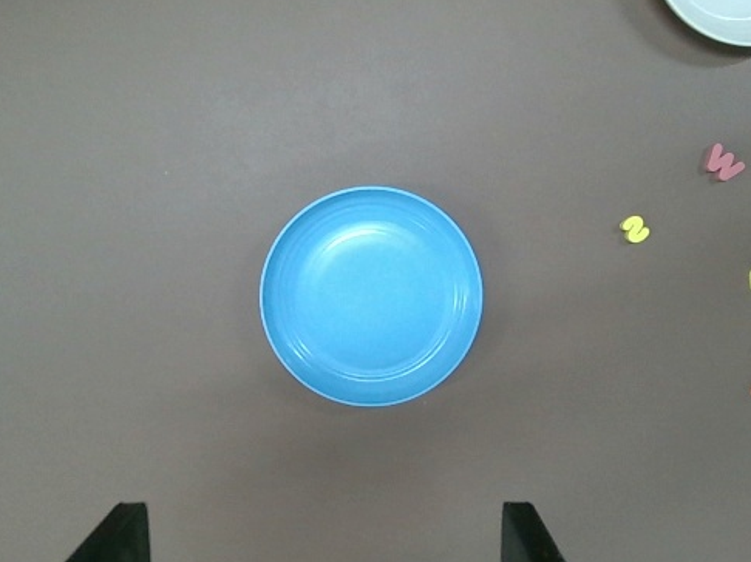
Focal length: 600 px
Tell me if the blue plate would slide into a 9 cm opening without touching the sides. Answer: no
